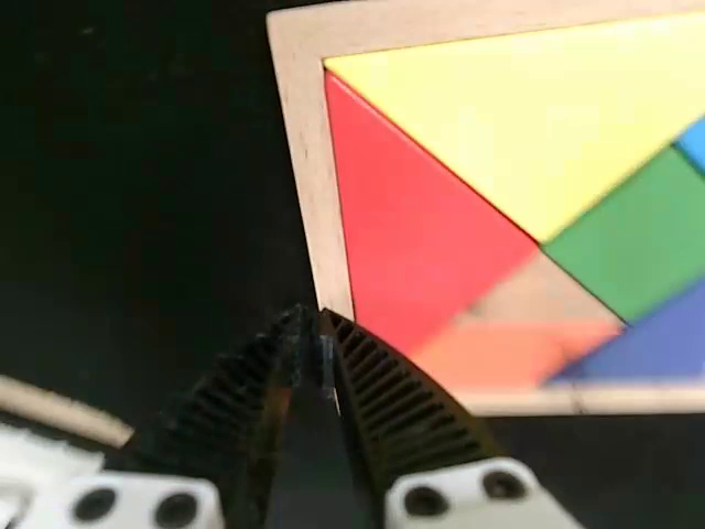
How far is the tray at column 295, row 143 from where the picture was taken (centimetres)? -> The tray at column 295, row 143 lies at roughly 13.0 cm from the camera.
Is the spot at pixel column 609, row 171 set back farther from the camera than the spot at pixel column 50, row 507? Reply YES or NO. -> YES
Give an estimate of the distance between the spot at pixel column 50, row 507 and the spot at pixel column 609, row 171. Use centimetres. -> Straight-line distance, the spot at pixel column 50, row 507 to the spot at pixel column 609, row 171: 13.7 cm.
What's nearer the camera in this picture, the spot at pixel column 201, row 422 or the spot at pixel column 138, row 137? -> Comparing how far the spot at pixel column 201, row 422 and the spot at pixel column 138, row 137 are from the camera, the nearer is the spot at pixel column 201, row 422.
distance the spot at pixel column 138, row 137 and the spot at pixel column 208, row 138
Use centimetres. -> The spot at pixel column 208, row 138 lies at a distance from the spot at pixel column 138, row 137 of about 1.9 cm.
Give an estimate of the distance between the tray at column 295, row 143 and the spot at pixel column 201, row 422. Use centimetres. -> The distance from the tray at column 295, row 143 to the spot at pixel column 201, row 422 is 7.2 cm.
